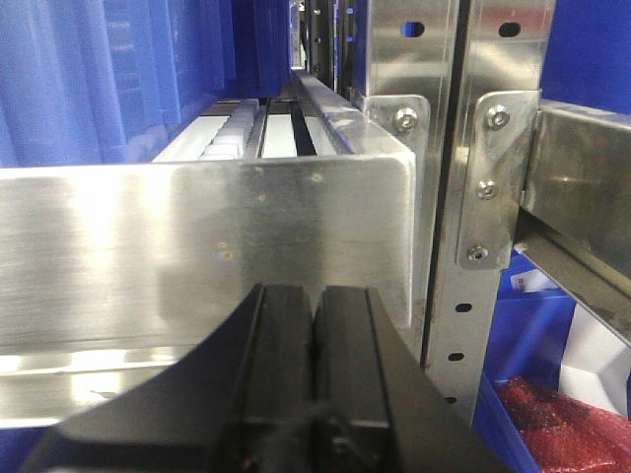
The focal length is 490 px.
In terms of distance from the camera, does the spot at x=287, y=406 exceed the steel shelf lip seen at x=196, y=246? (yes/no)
no
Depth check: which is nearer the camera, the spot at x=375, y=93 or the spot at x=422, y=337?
the spot at x=375, y=93
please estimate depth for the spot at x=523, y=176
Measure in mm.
304 millimetres
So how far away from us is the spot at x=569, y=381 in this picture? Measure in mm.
975 millimetres
